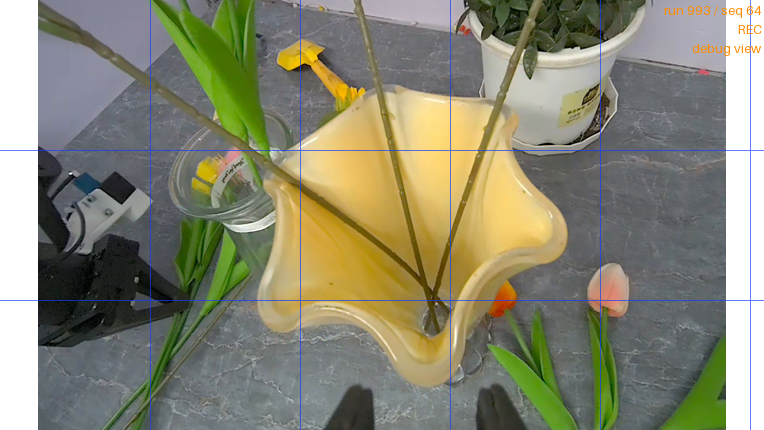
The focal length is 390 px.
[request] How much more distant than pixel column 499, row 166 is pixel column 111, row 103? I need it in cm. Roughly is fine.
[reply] 54
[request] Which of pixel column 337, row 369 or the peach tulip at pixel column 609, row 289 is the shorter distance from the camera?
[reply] peach tulip at pixel column 609, row 289
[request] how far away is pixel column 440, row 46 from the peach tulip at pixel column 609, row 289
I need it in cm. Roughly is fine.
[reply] 41
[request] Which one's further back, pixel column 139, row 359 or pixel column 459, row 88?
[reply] pixel column 459, row 88
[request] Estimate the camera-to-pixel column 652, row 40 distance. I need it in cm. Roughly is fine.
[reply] 46
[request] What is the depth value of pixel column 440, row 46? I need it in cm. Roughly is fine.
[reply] 58
